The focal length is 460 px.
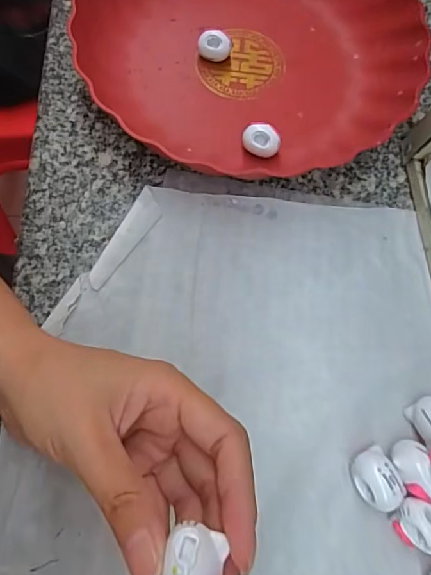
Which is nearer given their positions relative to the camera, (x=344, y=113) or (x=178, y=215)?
(x=178, y=215)

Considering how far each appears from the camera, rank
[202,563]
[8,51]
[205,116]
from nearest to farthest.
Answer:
[202,563], [205,116], [8,51]

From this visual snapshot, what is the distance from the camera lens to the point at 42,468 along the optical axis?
0.847ft

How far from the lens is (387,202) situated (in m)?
0.321

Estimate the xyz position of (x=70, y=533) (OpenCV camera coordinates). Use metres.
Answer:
(-0.074, 0.119, 0.252)

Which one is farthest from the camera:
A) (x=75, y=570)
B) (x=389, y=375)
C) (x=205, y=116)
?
(x=205, y=116)

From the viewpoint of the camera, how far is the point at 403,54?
0.318 meters

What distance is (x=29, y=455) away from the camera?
0.259m

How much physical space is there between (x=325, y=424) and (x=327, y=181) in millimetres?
152

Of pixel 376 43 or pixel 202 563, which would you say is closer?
pixel 202 563

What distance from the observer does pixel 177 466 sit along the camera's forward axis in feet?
0.713

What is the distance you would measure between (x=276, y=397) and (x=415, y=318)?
0.099 meters

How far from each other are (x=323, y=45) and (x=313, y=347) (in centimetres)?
23.7

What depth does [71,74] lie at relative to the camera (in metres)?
0.321

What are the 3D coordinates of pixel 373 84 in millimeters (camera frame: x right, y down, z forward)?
(117, -151, 331)

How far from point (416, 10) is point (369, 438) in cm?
28.3

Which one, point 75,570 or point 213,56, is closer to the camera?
point 75,570

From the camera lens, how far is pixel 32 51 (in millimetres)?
558

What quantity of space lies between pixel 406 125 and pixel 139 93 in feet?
0.648

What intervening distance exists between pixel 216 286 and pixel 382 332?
100mm

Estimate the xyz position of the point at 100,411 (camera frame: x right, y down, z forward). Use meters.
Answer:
(-0.047, 0.048, 0.194)

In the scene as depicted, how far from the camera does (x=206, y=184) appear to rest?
30.7 cm

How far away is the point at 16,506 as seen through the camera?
250mm
